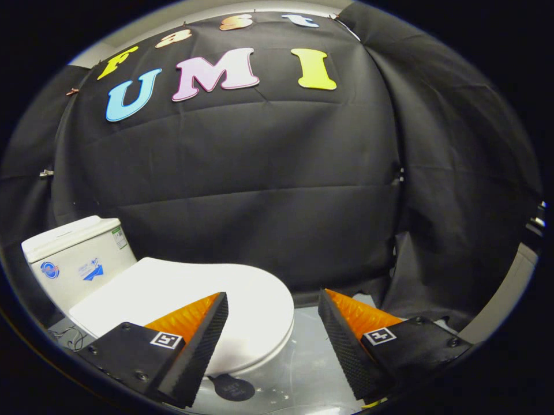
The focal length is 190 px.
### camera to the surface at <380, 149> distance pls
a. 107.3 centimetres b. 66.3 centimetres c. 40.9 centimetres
b.

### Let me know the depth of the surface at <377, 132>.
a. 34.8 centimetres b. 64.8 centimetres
b.

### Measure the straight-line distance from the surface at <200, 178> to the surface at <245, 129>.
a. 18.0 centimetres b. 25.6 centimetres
b.

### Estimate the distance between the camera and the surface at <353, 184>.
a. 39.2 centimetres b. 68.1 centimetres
b.

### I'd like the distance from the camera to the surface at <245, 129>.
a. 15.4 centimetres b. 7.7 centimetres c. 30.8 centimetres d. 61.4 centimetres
d.

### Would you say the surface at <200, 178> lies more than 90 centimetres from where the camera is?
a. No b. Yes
a.

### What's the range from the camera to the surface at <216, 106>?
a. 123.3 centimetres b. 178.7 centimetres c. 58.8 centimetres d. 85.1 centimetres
c.

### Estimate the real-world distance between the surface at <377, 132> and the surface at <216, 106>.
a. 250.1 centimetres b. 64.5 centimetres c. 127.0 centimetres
b.

